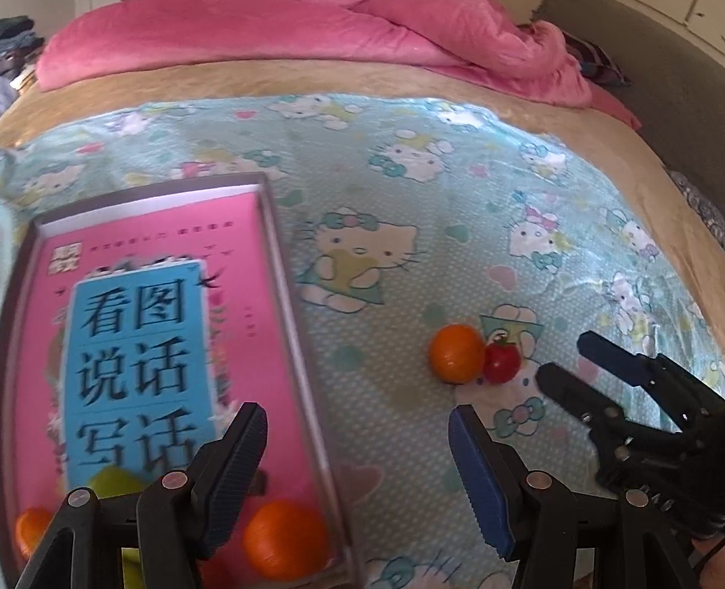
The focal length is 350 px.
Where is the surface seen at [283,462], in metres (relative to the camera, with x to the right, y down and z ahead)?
(-0.044, 0.093, 0.177)

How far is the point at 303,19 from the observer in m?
0.53

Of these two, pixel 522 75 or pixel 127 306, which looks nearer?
pixel 127 306

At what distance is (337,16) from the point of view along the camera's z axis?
0.56m

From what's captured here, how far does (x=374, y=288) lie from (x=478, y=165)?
0.840 ft

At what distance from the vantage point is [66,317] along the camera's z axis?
189mm

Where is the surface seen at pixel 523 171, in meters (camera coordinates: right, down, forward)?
(0.224, -0.175, 0.438)

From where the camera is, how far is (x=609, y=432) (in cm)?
12.2

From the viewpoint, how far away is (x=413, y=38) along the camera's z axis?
57.9 cm

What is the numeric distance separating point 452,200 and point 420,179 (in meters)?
0.04

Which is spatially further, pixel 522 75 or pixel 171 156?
pixel 522 75

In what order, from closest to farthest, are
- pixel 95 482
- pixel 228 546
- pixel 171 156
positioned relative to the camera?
pixel 95 482 → pixel 228 546 → pixel 171 156

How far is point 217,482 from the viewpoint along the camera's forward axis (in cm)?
7.2

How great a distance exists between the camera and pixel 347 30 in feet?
1.80

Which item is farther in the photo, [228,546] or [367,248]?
[367,248]

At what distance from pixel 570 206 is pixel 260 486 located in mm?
481

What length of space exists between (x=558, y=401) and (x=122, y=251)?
311 millimetres

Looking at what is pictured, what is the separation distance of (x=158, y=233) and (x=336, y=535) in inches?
9.77

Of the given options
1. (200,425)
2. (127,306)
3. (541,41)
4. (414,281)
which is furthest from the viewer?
(541,41)

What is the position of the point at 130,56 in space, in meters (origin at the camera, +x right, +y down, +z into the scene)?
(-0.425, -0.453, 0.436)

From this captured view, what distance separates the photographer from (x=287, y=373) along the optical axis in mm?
208

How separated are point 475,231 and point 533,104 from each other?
2.054 feet

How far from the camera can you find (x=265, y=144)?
352 mm
